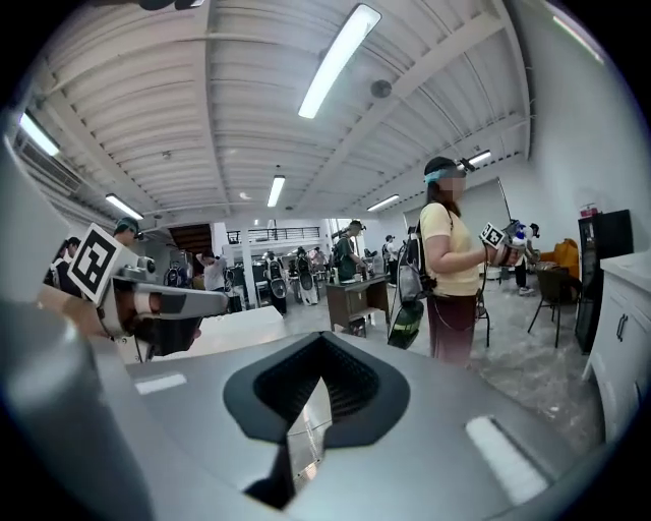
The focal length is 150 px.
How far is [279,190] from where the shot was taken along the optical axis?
283.3 centimetres

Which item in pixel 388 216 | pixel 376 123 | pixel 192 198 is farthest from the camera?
pixel 388 216

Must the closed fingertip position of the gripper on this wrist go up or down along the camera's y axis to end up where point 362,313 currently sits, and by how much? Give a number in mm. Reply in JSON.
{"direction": "down", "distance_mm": 750}

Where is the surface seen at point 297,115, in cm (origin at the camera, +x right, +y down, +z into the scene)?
(-32.6, -179.8, 151.0)

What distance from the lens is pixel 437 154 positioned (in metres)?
2.355

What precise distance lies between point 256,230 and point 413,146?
4497 mm

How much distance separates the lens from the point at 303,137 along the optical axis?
1.928m

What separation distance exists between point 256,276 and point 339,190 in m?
3.350

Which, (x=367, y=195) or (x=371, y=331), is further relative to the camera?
(x=367, y=195)

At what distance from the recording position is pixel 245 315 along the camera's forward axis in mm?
1718

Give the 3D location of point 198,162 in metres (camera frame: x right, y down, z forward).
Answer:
(-1.987, -1.539, 1.819)

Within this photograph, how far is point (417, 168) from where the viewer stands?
2.848m

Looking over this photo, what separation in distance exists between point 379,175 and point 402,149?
951 mm

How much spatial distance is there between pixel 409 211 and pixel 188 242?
7.117m

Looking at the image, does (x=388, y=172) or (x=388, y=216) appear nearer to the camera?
(x=388, y=172)

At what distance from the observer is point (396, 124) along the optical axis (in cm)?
174.8

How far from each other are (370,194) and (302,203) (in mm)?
2018

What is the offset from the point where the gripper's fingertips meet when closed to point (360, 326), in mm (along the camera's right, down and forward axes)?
(518, 879, 1896)

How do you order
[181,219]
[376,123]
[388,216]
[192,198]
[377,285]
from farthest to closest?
[388,216] > [181,219] > [192,198] > [377,285] > [376,123]

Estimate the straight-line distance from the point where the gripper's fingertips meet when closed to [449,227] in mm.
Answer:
793

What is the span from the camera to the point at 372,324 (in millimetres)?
2259

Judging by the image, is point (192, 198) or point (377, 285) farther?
point (192, 198)

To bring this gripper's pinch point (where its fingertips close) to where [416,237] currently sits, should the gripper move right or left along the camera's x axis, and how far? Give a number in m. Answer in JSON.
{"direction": "right", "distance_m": 0.509}

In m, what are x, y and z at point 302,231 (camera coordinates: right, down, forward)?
(-0.667, -0.867, 4.837)

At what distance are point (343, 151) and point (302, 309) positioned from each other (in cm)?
334.7

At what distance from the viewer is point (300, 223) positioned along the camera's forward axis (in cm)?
484.4

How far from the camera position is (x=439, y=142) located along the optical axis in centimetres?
205.9
